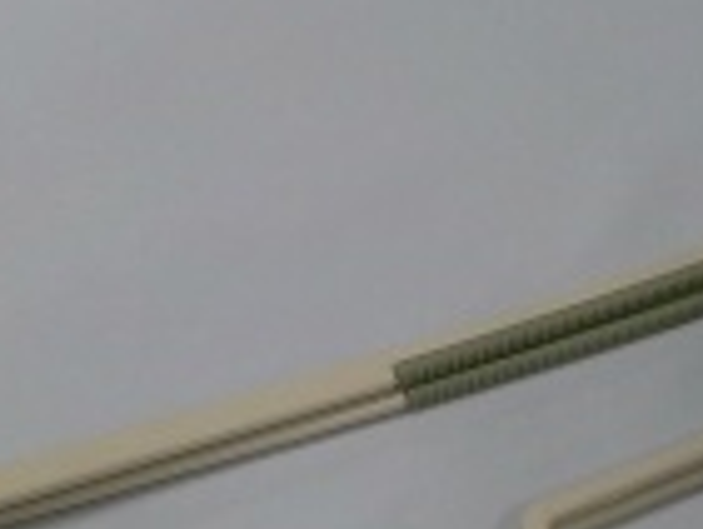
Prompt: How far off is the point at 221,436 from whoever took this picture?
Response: Close to 246 mm.

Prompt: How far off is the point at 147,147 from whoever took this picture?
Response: Close to 348 mm.

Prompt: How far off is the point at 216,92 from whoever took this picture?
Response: Close to 379 mm.

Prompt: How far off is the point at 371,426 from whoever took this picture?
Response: Close to 258 mm.

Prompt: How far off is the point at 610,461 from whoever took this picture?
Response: Close to 254 mm.

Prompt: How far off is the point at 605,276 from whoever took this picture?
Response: Close to 309 mm.

